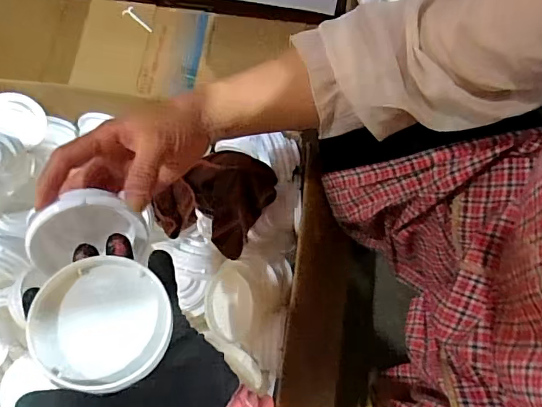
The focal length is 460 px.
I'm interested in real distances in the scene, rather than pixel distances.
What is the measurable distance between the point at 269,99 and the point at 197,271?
0.27 metres

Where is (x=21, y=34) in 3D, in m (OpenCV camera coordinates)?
(-0.568, -0.386, 1.067)

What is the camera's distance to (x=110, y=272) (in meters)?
0.34

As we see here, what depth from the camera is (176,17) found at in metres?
1.12

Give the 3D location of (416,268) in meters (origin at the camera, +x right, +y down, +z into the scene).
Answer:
(0.202, 0.090, 0.626)

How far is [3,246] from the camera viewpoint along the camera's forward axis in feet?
1.82

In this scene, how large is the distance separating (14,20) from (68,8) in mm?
124

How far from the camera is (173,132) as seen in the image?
367mm

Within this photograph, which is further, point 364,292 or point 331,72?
point 364,292

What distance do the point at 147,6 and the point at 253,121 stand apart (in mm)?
842

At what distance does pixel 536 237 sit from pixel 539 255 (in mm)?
13

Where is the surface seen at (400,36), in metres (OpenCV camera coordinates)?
(0.112, -0.144, 0.389)

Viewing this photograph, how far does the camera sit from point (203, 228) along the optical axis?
1.883 ft

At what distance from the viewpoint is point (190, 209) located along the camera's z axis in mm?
591

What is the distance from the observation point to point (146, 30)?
1091 millimetres

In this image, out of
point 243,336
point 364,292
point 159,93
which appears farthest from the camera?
point 159,93

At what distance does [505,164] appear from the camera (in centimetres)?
47.8

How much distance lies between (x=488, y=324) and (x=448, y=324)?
0.175 ft

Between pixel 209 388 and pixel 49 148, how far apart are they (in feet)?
1.71

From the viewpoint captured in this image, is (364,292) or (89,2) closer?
(364,292)

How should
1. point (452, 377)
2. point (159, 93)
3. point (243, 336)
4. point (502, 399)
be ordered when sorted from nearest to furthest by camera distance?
point (502, 399), point (452, 377), point (243, 336), point (159, 93)

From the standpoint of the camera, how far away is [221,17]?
3.596 feet

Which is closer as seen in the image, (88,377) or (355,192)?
(88,377)
